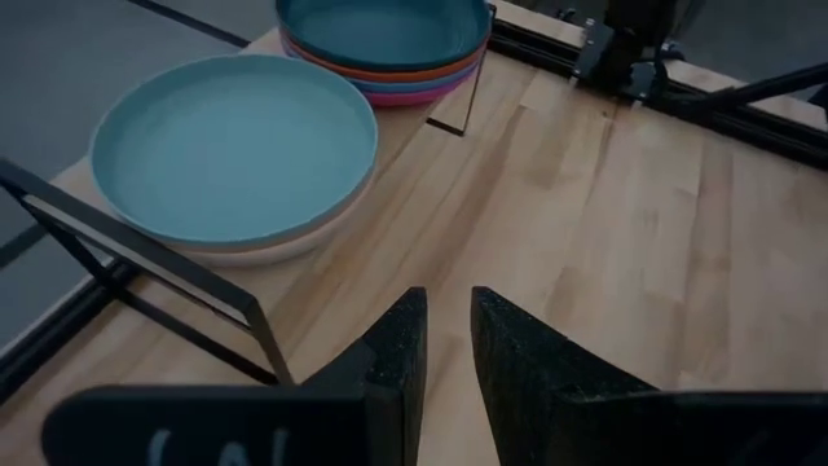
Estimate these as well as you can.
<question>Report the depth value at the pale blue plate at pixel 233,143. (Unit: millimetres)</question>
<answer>That's 305 millimetres.</answer>
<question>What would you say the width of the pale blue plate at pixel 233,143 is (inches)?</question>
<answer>My estimate is 7.0 inches.</answer>
